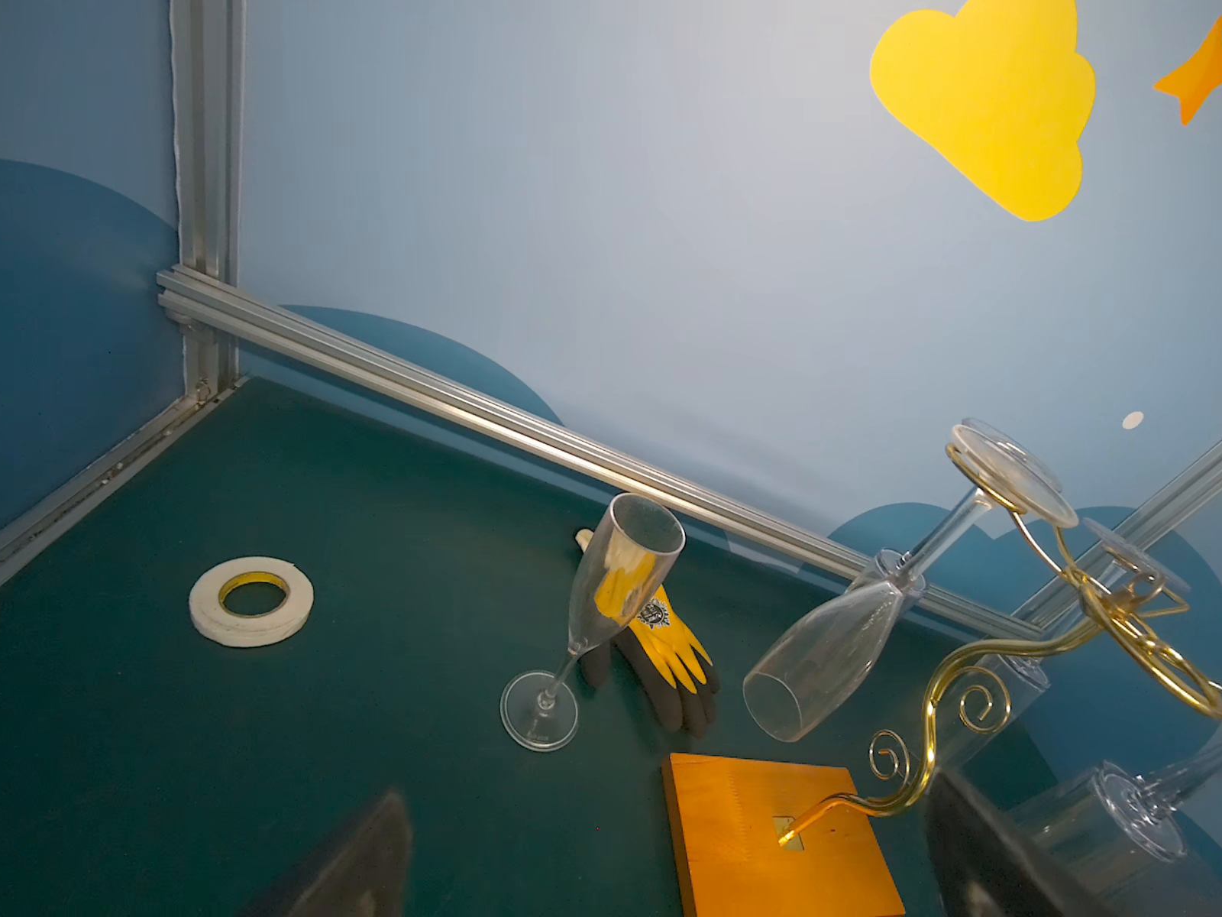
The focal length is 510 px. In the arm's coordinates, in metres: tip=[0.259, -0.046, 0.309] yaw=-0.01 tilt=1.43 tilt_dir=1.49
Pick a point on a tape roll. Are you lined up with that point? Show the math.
Tape roll: pixel (223, 625)
Where the gripper would land if lowered vertically: below the image
Offset right in the image: about -0.186 m
Offset up in the image: about 0.205 m
Image right, in the arm's axes = (cos(yaw), sin(yaw)) = (cos(-0.01), sin(-0.01)) = (1.000, -0.010)
Image up, in the arm's axes = (-sin(yaw), cos(yaw)) = (0.010, 1.000)
Move = offset right * image right + offset up * image up = -0.186 * (1.000, -0.010) + 0.205 * (0.010, 1.000) = (-0.184, 0.207) m
Goal = tip + move = (0.259, -0.046) + (-0.184, 0.207) = (0.075, 0.161) m
Length of the move = sqrt((-0.184)^2 + 0.207^2) = 0.277 m
Lined up (within 0.02 m)? 0.277 >= 0.02, so no
